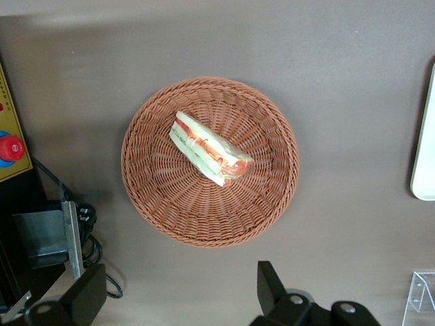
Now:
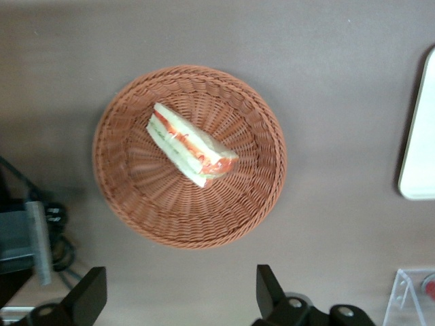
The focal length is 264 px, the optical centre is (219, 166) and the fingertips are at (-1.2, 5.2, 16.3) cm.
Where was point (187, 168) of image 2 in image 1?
[207, 169]
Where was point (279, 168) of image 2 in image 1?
[292, 170]
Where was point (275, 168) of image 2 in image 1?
[288, 170]
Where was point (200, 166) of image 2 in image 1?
[218, 167]
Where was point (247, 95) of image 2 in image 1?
[261, 102]
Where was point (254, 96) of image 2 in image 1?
[268, 103]
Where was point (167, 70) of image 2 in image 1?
[188, 81]
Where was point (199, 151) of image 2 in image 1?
[218, 154]
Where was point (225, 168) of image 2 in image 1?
[242, 170]
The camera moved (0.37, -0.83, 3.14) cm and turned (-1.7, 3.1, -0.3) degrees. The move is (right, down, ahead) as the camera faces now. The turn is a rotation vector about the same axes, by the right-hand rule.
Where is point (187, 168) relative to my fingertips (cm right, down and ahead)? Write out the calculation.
Match in image 1: (207, 169)
Lens distortion: small
Corrected for the turn = (207, 169) rotated by (1.7, -3.1, 0.3) degrees = (193, 161)
Parallax in y = 161 - 168 = -7 px, too small to triangulate
Estimated depth ≈ 34.1 cm
Right of the camera = (x - centre x) * depth / focal length = (187 - 219) * 34.1 / 264 = -4.1 cm
Down from the camera = (y - centre y) * depth / focal length = (168 - 166) * 34.1 / 264 = 0.3 cm
From the fingertips = (right, down, depth) - fingertips = (-4.1, 0.3, 34.1) - (-1.2, 5.2, 16.3) = (-2.9, -4.9, 17.8) cm
If I closed now, would that point be between the fingertips? no
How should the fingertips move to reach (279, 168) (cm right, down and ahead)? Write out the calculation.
Match in image 1: (292, 170)
Lens distortion: small
Corrected for the turn = (292, 170) rotated by (1.7, -3.1, 0.3) degrees = (277, 163)
Parallax in y = 163 - 168 = -5 px, too small to triangulate
Estimated depth ≈ 40.0 cm
Right of the camera = (x - centre x) * depth / focal length = (279 - 219) * 40.0 / 264 = 9.1 cm
Down from the camera = (y - centre y) * depth / focal length = (168 - 166) * 40.0 / 264 = 0.3 cm
From the fingertips = (right, down, depth) - fingertips = (9.1, 0.3, 40.0) - (-1.2, 5.2, 16.3) = (10.3, -4.9, 23.7) cm
If I closed now, would that point be between the fingertips? no
